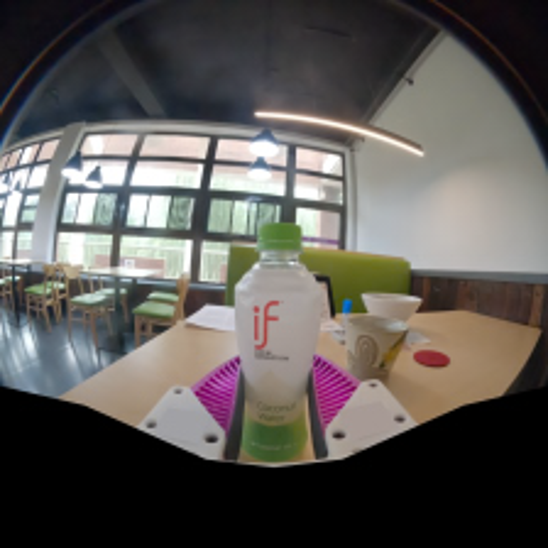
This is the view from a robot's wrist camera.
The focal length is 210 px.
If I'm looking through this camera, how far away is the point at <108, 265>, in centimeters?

Approximately 258.9 centimeters

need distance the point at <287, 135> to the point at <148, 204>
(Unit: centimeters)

Approximately 246.0 centimeters

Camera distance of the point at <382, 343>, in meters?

Approximately 0.264 meters

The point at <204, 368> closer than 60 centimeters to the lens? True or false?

True

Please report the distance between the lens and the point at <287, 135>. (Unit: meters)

Approximately 2.952 meters

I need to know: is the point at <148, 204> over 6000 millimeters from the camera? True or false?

False

